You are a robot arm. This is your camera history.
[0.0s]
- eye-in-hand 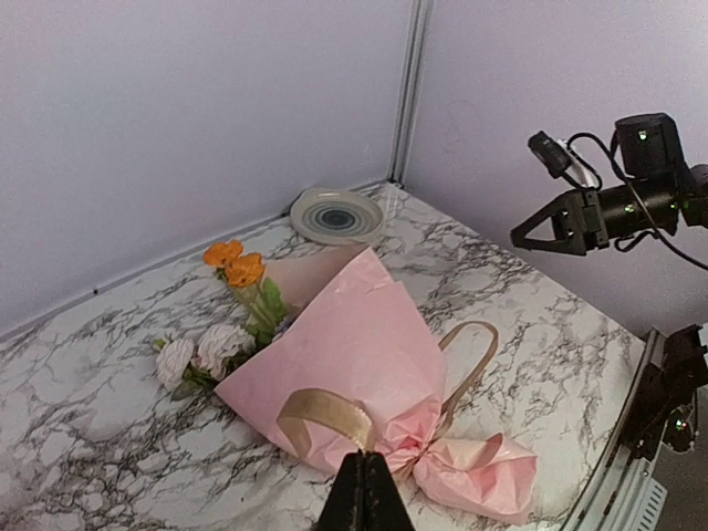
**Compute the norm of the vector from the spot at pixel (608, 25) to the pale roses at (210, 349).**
About 80.9 centimeters.

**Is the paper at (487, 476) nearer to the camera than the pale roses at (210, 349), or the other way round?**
The paper.

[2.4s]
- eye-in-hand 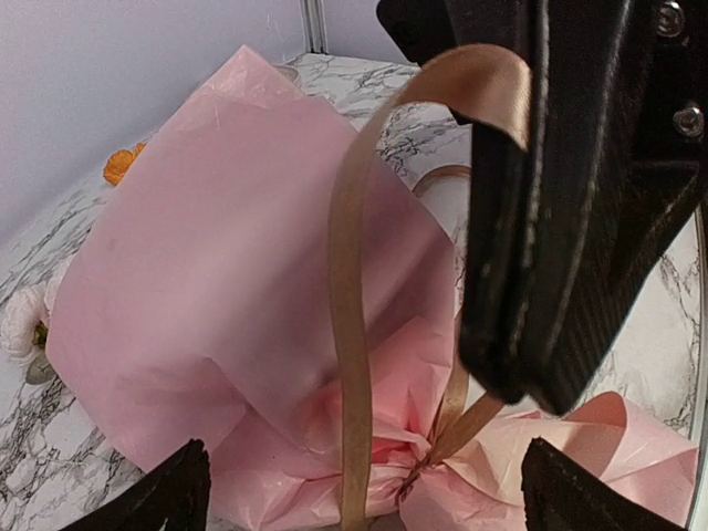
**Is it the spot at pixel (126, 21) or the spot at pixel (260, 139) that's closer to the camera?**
The spot at pixel (260, 139).

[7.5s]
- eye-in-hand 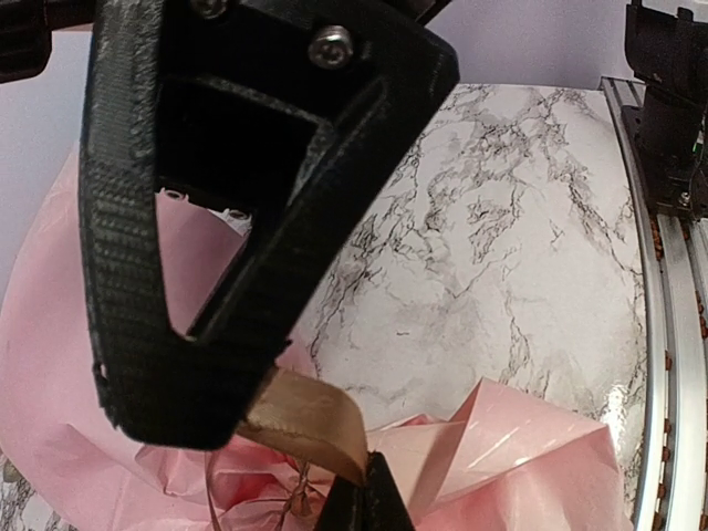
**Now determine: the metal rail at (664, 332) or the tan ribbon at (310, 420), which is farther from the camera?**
The metal rail.

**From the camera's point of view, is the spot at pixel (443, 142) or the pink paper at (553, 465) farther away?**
The spot at pixel (443, 142).

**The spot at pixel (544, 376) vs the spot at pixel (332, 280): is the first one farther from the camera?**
No.

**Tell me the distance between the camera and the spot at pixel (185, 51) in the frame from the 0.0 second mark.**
About 46.2 centimeters.

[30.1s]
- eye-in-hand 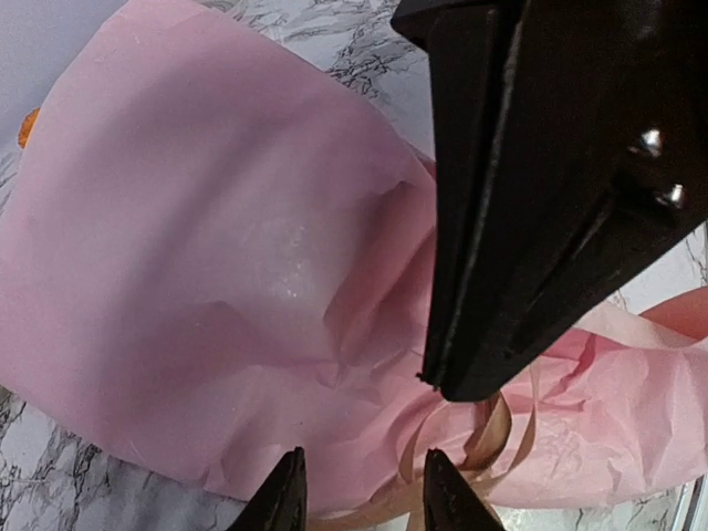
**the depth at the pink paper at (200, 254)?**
About 12.2 centimeters.

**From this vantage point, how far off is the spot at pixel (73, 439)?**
About 15.9 centimeters.

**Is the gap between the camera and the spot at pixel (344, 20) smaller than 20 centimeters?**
No.

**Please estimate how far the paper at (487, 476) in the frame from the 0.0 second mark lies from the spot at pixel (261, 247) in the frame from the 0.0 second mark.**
About 52.6 centimeters.

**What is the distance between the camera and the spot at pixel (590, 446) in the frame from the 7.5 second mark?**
About 9.2 centimeters.

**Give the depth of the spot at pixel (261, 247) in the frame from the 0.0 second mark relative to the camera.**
About 66.7 centimeters.

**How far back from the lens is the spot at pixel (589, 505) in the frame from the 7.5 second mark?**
About 9.1 centimeters.

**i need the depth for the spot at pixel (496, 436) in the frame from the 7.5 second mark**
About 9.3 centimeters.

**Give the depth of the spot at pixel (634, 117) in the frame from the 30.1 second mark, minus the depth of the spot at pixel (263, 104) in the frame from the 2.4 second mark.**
-14.0 centimeters.

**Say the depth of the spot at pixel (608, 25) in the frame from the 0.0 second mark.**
About 45.4 centimeters.

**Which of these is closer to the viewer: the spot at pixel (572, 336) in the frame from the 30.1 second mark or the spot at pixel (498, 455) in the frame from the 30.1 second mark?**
The spot at pixel (498, 455) in the frame from the 30.1 second mark.

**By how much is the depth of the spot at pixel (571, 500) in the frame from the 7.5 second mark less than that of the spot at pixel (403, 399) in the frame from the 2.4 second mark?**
6.2 centimeters.

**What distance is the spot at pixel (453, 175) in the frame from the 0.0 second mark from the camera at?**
About 85.4 centimeters.

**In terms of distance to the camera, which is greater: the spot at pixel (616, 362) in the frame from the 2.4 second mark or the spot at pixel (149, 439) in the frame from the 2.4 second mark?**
The spot at pixel (616, 362) in the frame from the 2.4 second mark.

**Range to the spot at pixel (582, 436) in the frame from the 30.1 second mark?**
About 12.7 centimeters.

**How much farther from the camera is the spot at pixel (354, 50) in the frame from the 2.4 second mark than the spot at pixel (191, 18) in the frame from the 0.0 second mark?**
24.4 centimeters.

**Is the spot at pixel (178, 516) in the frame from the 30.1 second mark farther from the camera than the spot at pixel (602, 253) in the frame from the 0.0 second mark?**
No.

